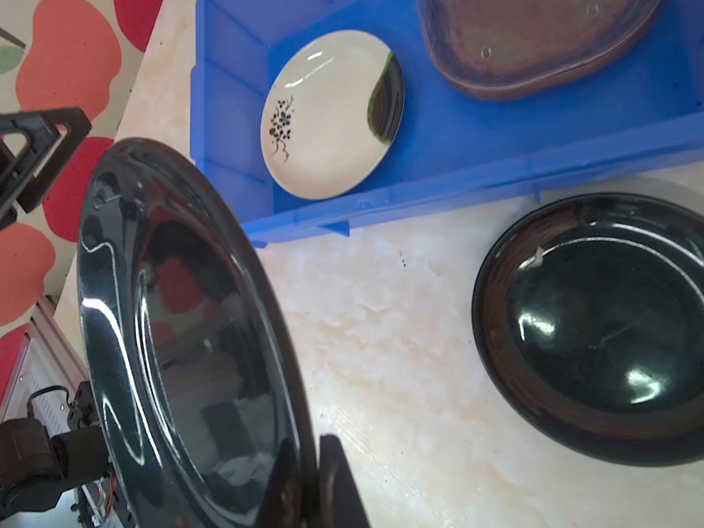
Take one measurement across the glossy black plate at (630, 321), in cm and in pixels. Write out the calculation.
True span: about 14.7 cm
Opposite edges: (589, 455), (673, 204)
Span in pixels = sqrt((673 - 589)^2 + (455 - 204)^2) = 265 px
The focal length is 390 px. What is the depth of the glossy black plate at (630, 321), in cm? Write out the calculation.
Depth = focal length * true span / span in pixels = 390 * 14.7 / 265 = 21.6 cm
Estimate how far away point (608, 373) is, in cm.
24.0
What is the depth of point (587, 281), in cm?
25.3
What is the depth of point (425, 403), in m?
0.30
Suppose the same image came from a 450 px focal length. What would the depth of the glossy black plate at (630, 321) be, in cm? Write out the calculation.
Depth = focal length * true span / span in pixels = 450 * 14.7 / 265 = 25.0 cm
